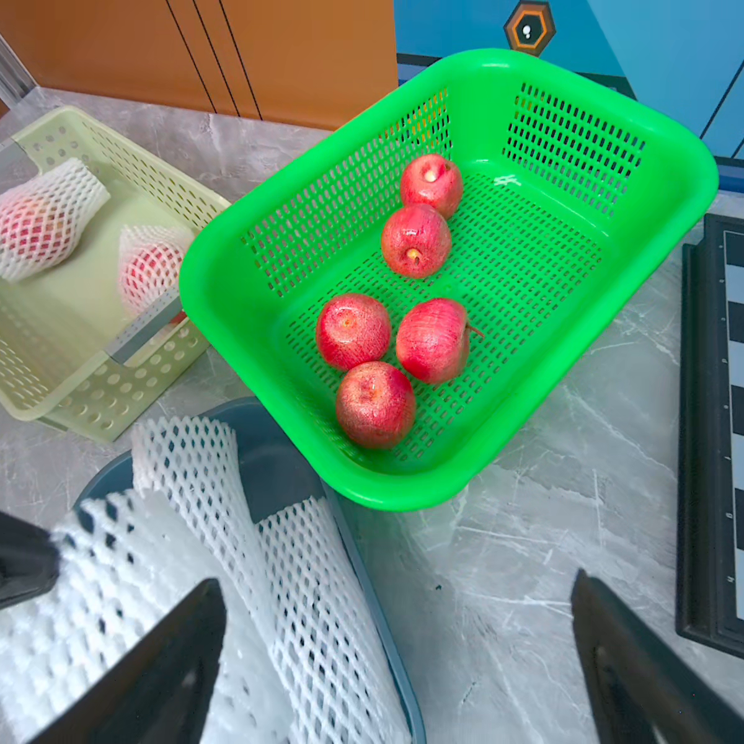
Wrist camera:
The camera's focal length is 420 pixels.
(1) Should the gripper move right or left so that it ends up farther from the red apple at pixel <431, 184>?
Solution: Left
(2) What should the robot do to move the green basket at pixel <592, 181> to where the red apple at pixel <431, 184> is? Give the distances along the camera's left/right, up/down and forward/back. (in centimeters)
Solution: Left 15.6cm, down 0.8cm, back 1.4cm
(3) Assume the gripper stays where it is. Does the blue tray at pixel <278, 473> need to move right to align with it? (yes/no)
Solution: Yes
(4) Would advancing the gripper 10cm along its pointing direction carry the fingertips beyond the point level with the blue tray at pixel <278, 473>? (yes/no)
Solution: No
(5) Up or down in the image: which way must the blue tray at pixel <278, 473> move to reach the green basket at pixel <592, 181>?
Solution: Up
